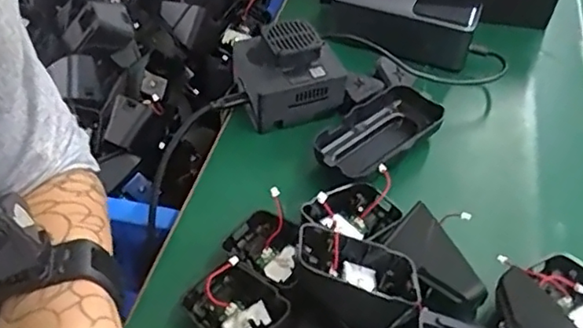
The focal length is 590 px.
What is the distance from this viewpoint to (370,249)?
0.349m

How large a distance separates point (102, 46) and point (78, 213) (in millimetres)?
265

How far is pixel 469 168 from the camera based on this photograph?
493mm

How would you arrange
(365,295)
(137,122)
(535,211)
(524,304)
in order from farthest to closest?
(137,122), (535,211), (524,304), (365,295)

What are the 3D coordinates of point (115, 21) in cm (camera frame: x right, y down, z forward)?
(-16.7, -13.5, 54.8)

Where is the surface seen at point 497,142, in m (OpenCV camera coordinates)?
(0.174, -0.019, 0.499)

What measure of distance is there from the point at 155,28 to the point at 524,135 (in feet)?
1.183

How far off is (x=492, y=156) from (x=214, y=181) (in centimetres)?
23.2

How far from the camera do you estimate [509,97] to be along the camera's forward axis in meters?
0.524

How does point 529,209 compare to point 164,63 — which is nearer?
point 529,209

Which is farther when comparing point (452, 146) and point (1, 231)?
point (452, 146)

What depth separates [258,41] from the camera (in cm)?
48.4

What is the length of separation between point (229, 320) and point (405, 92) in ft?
0.781

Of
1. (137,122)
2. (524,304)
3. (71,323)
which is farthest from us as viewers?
(137,122)

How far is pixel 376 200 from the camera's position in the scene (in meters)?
0.417

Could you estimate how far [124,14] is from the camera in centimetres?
56.1

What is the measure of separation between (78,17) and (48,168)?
0.252 metres

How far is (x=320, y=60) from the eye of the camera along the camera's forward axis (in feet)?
1.555

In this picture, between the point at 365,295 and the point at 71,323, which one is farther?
the point at 365,295

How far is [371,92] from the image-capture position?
19.53 inches

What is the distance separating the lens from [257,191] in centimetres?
43.7

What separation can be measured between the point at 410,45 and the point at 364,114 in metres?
0.105

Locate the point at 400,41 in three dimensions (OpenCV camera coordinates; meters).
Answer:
(0.102, -0.115, 0.548)
